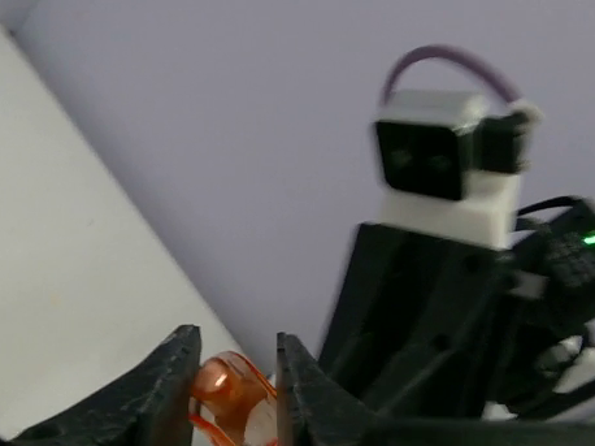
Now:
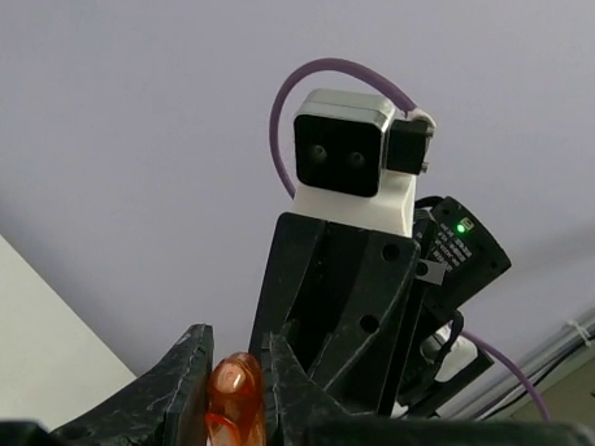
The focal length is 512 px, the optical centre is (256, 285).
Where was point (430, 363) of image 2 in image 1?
[550, 376]
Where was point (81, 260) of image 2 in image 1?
[193, 222]
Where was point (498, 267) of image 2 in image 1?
moved
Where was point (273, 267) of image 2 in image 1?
moved
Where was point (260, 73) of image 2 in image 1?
[394, 42]
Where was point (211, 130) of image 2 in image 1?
[335, 101]
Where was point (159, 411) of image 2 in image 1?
on the gripper
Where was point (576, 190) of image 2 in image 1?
out of view
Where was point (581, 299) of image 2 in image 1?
out of view
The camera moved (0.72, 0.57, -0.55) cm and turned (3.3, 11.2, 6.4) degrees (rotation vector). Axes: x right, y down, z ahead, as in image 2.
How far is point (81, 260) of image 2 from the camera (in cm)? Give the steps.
Match in image 1: (193, 222)
Lens distortion: small
Without the rotation = (193, 222) rotated by (-3.3, -11.2, -6.4) degrees = (83, 263)
Disparity in y = 263 - 260 = 3 px, too small to triangulate
Depth ≈ 79.6 cm
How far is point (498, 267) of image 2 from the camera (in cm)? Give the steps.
Match in image 1: it moved, so can't triangulate
Depth ≈ 28.4 cm
